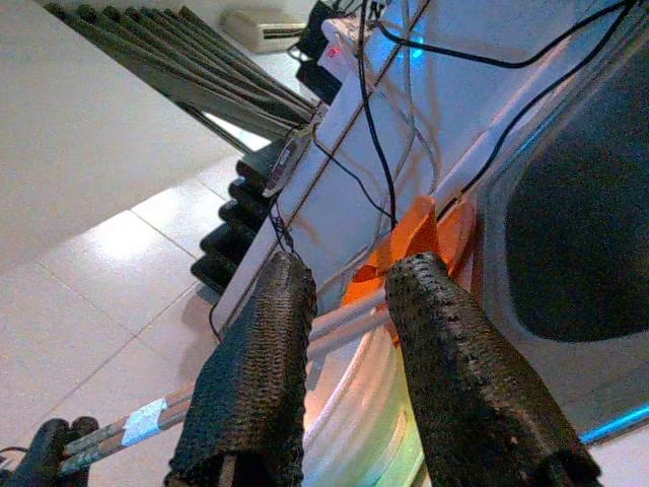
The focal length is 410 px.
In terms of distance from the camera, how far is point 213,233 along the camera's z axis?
3.230 feet

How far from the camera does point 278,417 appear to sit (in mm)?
61

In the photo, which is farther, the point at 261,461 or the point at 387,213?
the point at 387,213

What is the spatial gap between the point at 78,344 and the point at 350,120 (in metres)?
0.831

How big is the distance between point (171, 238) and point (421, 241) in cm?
107.7

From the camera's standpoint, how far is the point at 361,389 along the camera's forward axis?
0.222 meters

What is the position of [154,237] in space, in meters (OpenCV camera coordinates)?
(-0.523, 0.001, 1.249)

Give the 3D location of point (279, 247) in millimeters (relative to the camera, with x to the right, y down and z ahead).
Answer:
(-81, 17, 730)

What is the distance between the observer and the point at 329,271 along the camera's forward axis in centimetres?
71.5

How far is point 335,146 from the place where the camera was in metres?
0.583

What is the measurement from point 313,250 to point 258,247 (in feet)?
0.369

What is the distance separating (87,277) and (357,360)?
1058mm

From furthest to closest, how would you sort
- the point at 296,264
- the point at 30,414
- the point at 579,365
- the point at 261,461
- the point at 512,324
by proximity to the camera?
1. the point at 30,414
2. the point at 512,324
3. the point at 579,365
4. the point at 296,264
5. the point at 261,461

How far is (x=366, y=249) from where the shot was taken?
650 millimetres

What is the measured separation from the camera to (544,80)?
442 mm

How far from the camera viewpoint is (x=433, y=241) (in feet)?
1.228

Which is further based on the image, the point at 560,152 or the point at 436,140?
the point at 436,140

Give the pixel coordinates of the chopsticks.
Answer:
[335,325]
